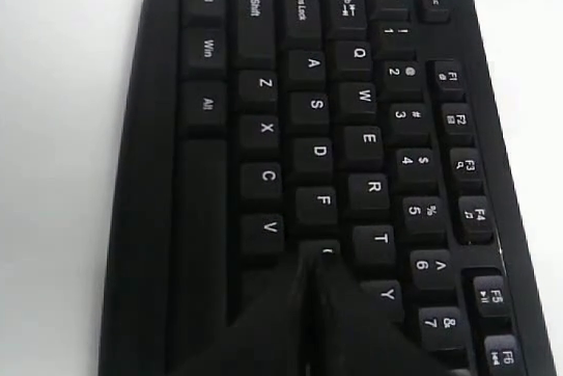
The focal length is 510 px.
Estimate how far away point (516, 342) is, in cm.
16.9
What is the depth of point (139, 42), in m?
0.200
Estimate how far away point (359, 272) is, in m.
0.171
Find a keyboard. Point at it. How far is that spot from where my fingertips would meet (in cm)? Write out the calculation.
Where the fingertips would meet: at (309, 316), depth ≈ 12.0 cm
Keyboard: at (311, 115), depth ≈ 19.0 cm
Forward = object depth − fingertip depth = 19.0 − 12.0 = 7.0 cm
Right of the fingertips ≈ 0.2 cm
Down from the fingertips ≈ -5.5 cm
Straight-line distance = √(forward² + right² + down²) = √(7.0² + 0.2² + (-5.5)²) = 8.9 cm
